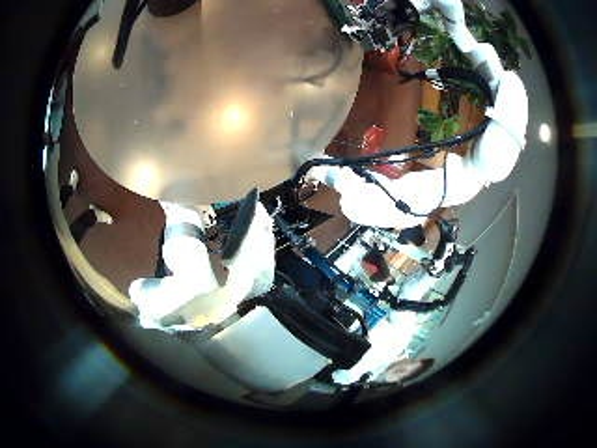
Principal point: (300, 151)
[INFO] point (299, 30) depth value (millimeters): 291
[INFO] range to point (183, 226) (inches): 8.1
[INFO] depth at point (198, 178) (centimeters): 25.9
